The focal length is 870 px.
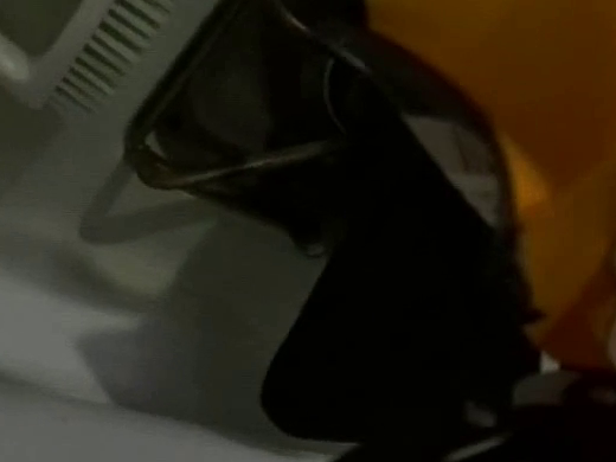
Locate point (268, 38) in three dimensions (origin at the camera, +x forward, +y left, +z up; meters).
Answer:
(0.401, 0.016, 0.086)

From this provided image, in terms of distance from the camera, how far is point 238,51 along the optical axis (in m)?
0.404

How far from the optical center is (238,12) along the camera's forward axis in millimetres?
391

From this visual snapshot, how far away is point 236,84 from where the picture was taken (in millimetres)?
415

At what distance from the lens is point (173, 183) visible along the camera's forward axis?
432 mm

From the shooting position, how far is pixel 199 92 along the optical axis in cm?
41.7

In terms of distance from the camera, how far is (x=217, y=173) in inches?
17.00

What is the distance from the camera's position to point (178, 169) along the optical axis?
43.3 centimetres

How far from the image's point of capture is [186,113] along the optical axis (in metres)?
0.421

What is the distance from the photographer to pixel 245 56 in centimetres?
40.6

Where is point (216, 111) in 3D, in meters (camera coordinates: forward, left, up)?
(0.423, 0.042, 0.056)

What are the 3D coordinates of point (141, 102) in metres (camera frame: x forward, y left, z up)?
(0.419, 0.074, 0.059)
